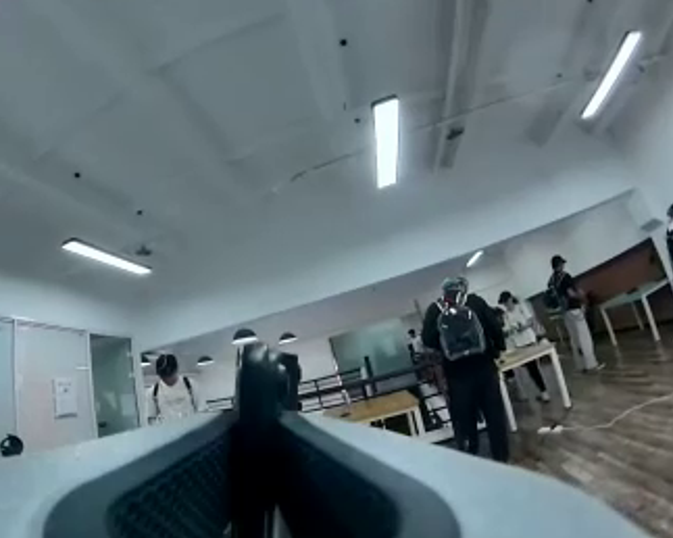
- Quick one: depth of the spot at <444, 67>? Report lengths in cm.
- Approximately 285.4cm.
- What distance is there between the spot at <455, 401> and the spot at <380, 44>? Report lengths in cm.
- approx 304.6cm
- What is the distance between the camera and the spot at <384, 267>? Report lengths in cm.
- Depth: 417.8cm.
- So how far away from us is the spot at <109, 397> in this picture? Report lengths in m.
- Roughly 3.499m.
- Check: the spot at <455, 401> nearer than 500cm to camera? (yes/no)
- Yes
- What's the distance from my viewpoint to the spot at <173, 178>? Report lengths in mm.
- I'd estimate 3165mm.
